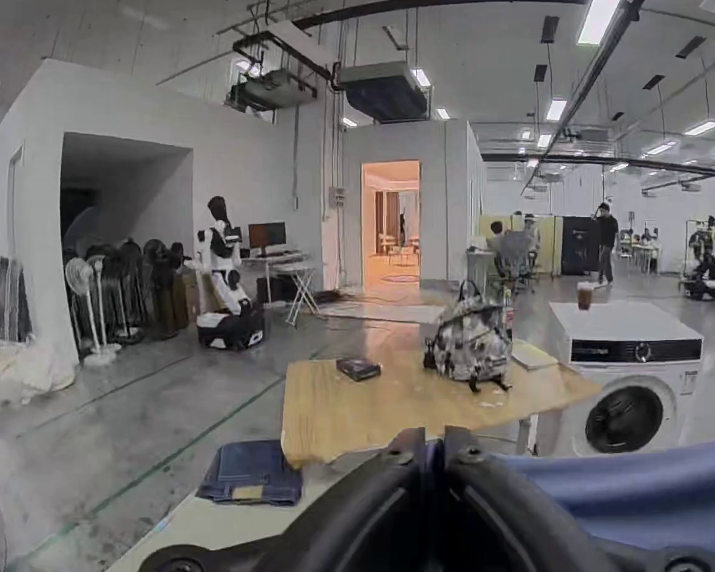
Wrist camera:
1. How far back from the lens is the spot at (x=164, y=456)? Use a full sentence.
From where the picture was taken, the spot at (x=164, y=456) is about 183.9 cm away.
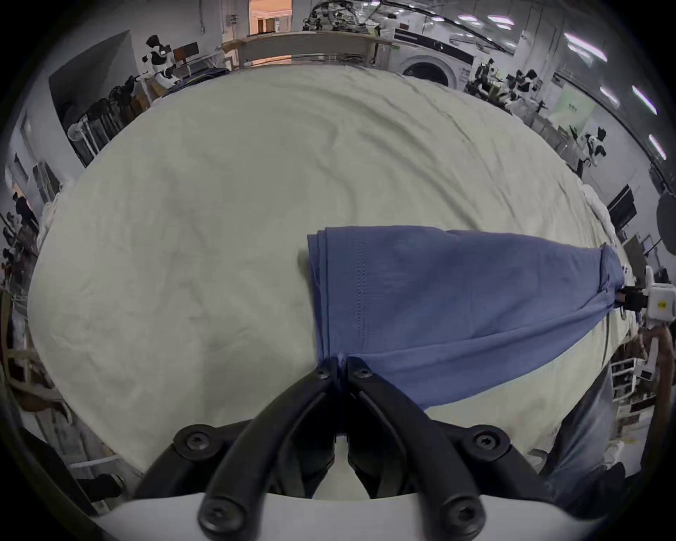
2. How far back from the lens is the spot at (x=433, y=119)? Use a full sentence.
From where the picture was taken, the spot at (x=433, y=119) is about 27.4 cm away.
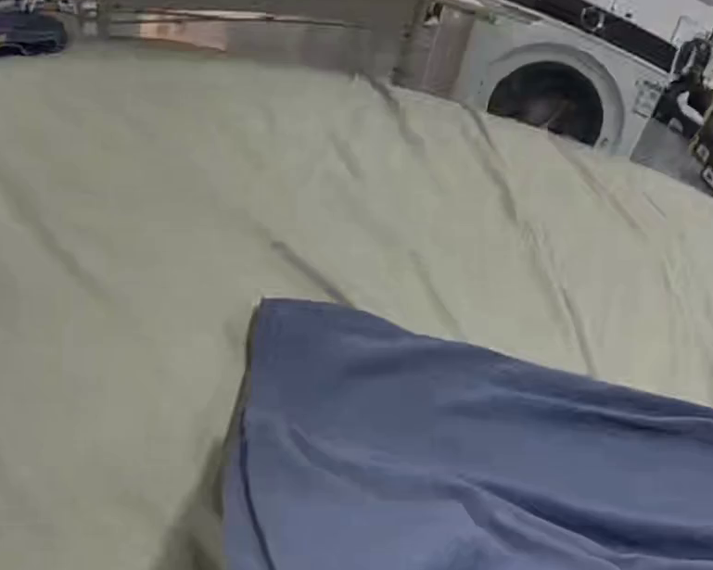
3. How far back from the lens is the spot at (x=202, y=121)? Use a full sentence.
From where the picture was taken, the spot at (x=202, y=121) is about 56.3 cm away.
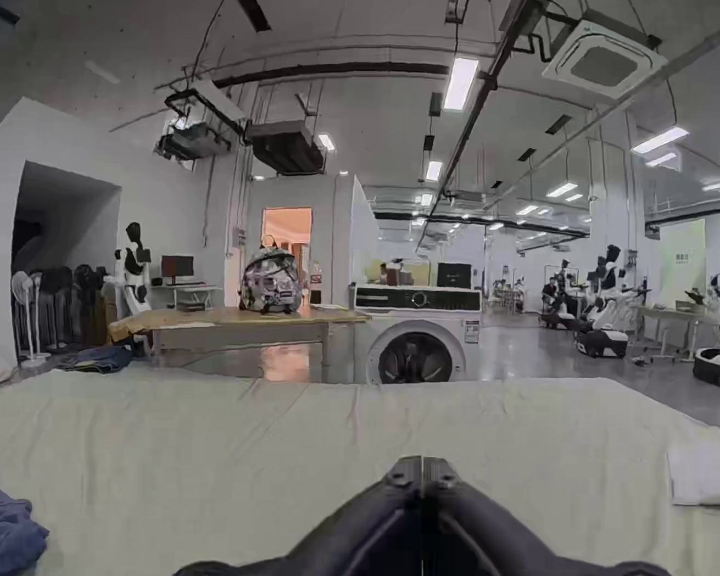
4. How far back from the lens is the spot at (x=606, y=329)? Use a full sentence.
From where the picture was taken, the spot at (x=606, y=329) is about 325.1 cm away.
